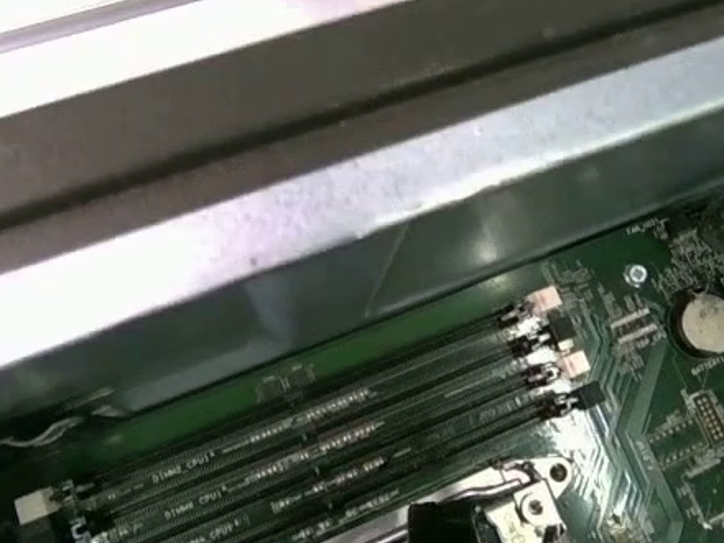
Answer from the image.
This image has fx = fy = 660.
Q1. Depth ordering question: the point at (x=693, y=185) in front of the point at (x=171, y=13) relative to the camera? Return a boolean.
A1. True

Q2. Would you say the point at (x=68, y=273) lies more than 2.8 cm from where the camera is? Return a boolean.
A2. True

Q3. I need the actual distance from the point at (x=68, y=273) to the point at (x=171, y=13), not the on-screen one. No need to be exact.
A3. approx 22 cm

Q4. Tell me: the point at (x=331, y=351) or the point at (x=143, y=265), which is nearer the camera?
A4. The point at (x=143, y=265), it seems.

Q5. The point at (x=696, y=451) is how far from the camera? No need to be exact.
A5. About 20 cm from the camera.

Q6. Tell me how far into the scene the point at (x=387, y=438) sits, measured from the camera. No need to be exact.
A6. 19 cm from the camera.

